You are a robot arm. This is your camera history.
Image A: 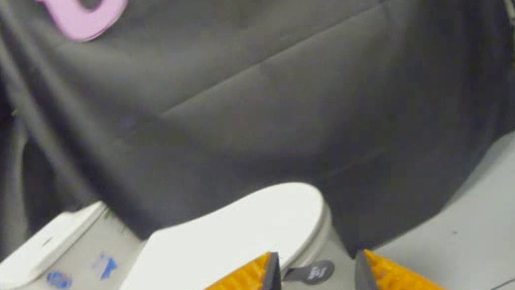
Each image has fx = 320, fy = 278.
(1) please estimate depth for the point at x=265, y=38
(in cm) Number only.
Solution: 68.4
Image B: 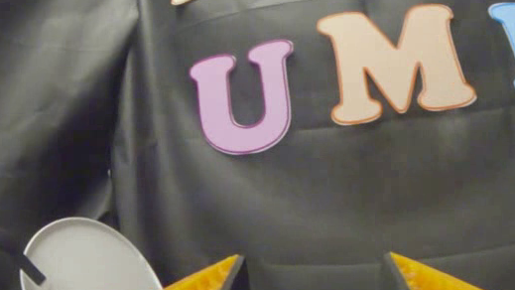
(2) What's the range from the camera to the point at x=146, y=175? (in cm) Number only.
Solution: 81.1
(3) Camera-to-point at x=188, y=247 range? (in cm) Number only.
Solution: 74.3
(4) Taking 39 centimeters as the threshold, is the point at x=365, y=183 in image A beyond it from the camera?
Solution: yes
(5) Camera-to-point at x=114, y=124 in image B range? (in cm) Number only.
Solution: 86.6
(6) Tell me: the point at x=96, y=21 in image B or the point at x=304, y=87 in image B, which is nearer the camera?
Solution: point at x=304, y=87 in image B
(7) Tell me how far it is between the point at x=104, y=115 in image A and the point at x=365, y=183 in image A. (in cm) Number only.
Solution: 71.5
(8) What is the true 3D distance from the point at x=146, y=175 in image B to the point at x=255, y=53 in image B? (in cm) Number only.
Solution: 46.3
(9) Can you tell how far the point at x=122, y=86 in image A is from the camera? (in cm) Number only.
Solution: 75.7
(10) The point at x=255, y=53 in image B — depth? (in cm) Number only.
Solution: 79.3
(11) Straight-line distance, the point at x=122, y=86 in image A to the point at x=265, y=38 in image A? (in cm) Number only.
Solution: 39.0
